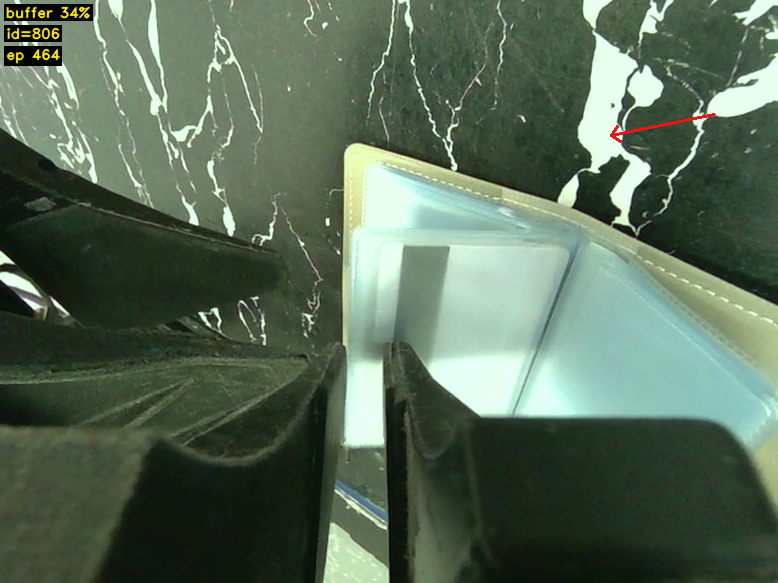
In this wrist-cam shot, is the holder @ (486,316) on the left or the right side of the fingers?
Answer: Right.
